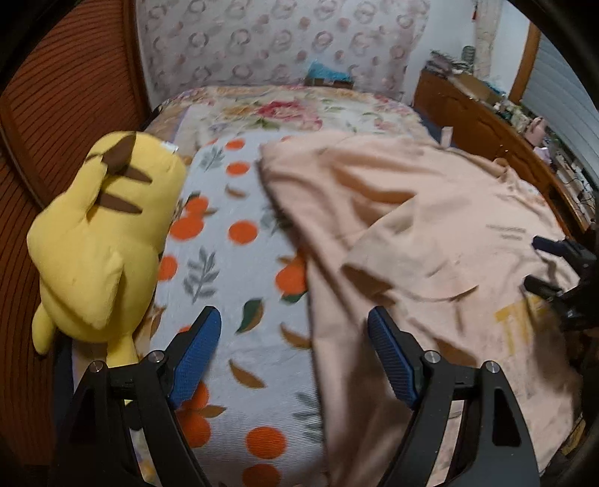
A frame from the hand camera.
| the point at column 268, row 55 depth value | 127.6 centimeters. |
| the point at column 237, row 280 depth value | 13.7 centimeters. |
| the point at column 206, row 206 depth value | 16.6 centimeters. |
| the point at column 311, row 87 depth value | 101.5 centimeters. |
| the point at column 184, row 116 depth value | 71.8 centimeters. |
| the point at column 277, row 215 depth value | 16.5 centimeters. |
